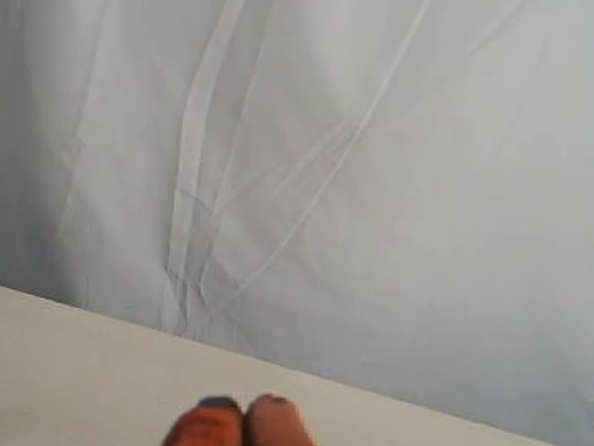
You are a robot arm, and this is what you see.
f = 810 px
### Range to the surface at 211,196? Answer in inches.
That's 24.0 in.

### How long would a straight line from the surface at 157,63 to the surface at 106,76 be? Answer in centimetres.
3.8 cm

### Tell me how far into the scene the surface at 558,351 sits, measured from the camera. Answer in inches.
It's 27.1 in away.

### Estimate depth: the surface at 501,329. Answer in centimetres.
Its depth is about 67.4 cm.

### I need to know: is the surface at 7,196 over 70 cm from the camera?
no

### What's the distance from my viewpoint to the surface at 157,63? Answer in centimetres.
It's 57.1 cm away.

